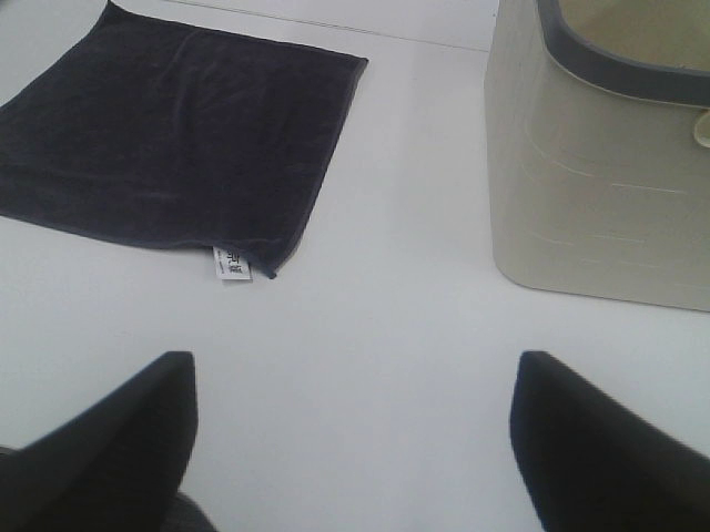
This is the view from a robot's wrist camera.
The camera sees the spot at pixel (255, 504) at a depth of 13 inches.
Going straight from the spot at pixel (407, 421) to the spot at pixel (128, 51) covers 20 inches.
Of the spot at pixel (345, 81) and the spot at pixel (33, 348), the lower depth value goes to the spot at pixel (33, 348).
Measured point to point, the spot at pixel (255, 504) and the spot at pixel (407, 452) are 4 inches apart.
Measured from the camera, the spot at pixel (407, 452) is 14 inches away.
